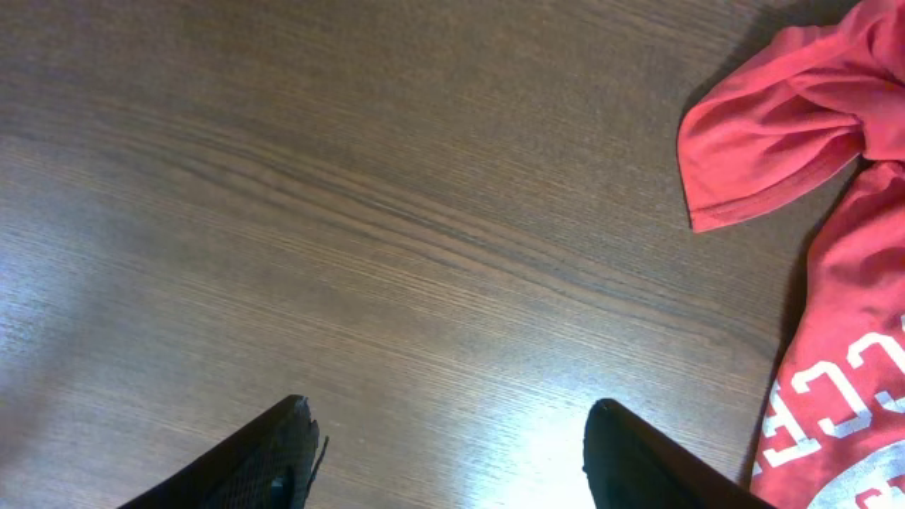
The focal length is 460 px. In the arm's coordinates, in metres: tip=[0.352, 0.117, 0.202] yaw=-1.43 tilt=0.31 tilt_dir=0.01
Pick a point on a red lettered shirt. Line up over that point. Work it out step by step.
Red lettered shirt: at (806, 110)
Going straight down, the gripper lands at: (436, 267)
Gap right in the picture ≈ 0.232 m
Gap up in the picture ≈ 0.102 m
Picture right, in the arm's axes = (cos(yaw), sin(yaw)) = (cos(-1.43), sin(-1.43)) = (0.140, -0.990)
Picture up, in the arm's axes = (-sin(yaw), cos(yaw)) = (0.990, 0.140)
Move = gap right × picture right + gap up × picture up = 0.232 × (0.140, -0.990) + 0.102 × (0.990, 0.140) = (0.133, -0.215) m
New position = tip + move = (0.352, 0.117) + (0.133, -0.215) = (0.485, -0.098) m
Distance to move = √(0.133² + (-0.215)²) = 0.253 m
Lined up already (within 0.02 m)? 0.253 ≥ 0.02, so no
